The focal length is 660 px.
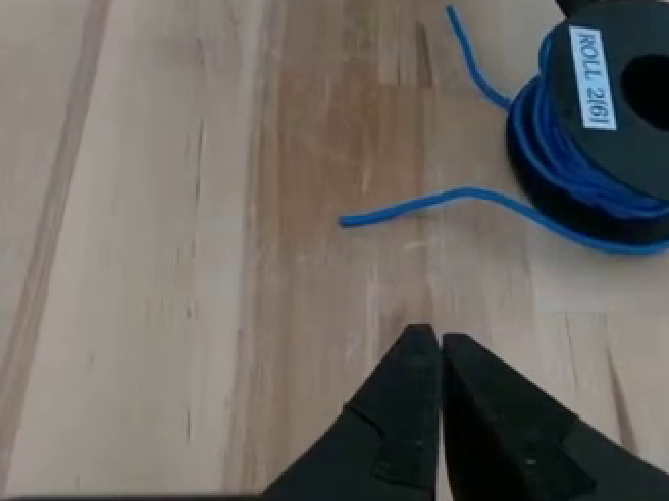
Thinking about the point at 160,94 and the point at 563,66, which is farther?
the point at 160,94

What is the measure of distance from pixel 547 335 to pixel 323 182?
3.06 inches

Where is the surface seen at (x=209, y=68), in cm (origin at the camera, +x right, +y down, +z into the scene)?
(-3.9, -5.8, 21.1)

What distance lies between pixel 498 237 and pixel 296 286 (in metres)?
0.061

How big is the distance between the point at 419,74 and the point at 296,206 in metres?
0.063

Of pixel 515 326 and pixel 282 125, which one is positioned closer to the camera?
pixel 515 326

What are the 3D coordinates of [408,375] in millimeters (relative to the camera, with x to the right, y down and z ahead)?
(10, 16, 84)

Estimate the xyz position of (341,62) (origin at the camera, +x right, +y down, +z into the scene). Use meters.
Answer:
(0.003, -0.061, 0.215)

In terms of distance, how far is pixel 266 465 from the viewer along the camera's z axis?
0.536 feet

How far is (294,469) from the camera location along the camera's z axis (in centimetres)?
6.3

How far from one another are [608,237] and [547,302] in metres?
0.026

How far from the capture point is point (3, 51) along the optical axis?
210 millimetres

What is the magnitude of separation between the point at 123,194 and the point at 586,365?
0.453 ft

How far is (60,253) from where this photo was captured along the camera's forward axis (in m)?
0.183

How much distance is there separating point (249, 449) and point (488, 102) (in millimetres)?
128

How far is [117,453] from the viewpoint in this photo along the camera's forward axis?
16.3cm

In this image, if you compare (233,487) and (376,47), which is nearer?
(233,487)

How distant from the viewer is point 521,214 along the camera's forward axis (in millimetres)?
194

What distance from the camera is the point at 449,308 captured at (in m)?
0.182

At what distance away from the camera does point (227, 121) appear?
0.203 meters

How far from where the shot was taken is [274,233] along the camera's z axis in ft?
0.619
